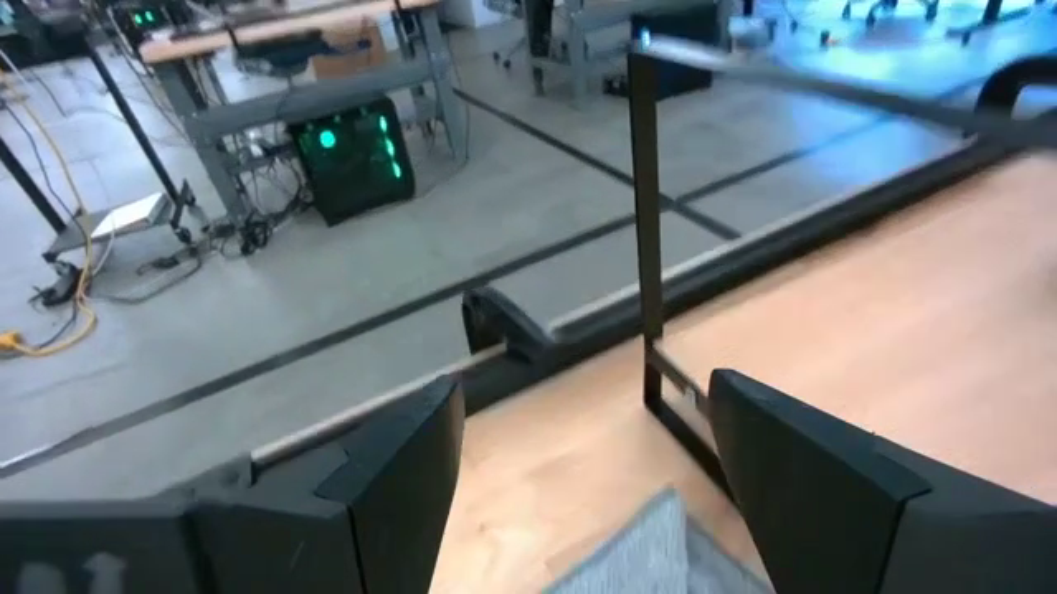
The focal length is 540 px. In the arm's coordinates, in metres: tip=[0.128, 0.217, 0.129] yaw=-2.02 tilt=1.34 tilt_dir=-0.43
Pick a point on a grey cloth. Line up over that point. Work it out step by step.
Grey cloth: pixel (663, 553)
Where the gripper would land: below the picture
Offset right in the picture ≈ 0.025 m
Offset up in the picture ≈ 0.030 m
Picture right, in the arm's axes = (cos(yaw), sin(yaw)) = (cos(-2.02), sin(-2.02)) = (-0.434, -0.901)
Picture up, in the arm's axes = (-sin(yaw), cos(yaw)) = (0.901, -0.434)
Move = offset right × picture right + offset up × picture up = 0.025 × (-0.434, -0.901) + 0.030 × (0.901, -0.434) = (0.016, -0.036) m
New position = tip + move = (0.128, 0.217) + (0.016, -0.036) = (0.144, 0.181) m
Length of the move = √(0.016² + (-0.036)²) = 0.039 m
Lined up before the move (within 0.02 m)? 0.039 ≥ 0.02, so no
